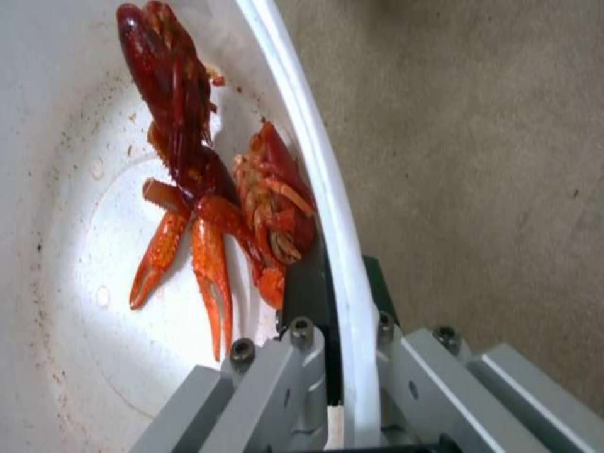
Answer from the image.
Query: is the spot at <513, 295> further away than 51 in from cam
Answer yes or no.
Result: no
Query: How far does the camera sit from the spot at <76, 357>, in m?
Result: 0.199
